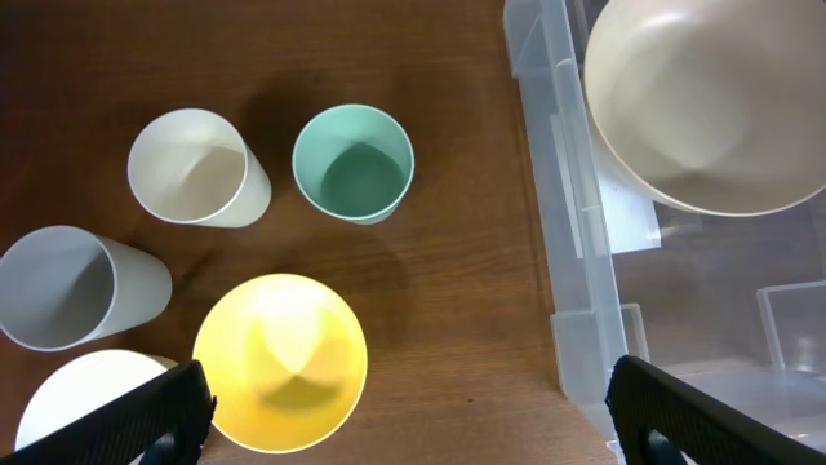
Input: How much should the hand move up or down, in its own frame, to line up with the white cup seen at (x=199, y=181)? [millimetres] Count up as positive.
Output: -37
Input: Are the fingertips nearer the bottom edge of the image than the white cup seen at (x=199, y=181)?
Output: yes
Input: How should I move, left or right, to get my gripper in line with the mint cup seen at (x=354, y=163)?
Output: left
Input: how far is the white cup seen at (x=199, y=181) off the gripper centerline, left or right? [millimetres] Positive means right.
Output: -171
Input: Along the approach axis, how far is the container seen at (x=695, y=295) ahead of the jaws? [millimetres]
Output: 213
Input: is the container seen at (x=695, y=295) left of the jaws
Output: no
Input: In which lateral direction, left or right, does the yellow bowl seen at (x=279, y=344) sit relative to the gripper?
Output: left
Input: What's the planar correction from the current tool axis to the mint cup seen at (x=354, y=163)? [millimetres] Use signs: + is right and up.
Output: [-50, -29]
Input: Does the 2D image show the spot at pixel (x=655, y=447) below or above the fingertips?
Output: below
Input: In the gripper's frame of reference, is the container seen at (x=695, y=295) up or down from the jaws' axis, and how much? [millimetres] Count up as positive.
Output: -122
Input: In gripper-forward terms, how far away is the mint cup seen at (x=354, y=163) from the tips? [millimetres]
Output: 270
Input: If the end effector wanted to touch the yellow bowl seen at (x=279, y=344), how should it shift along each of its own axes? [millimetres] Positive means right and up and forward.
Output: [-107, -152, 188]
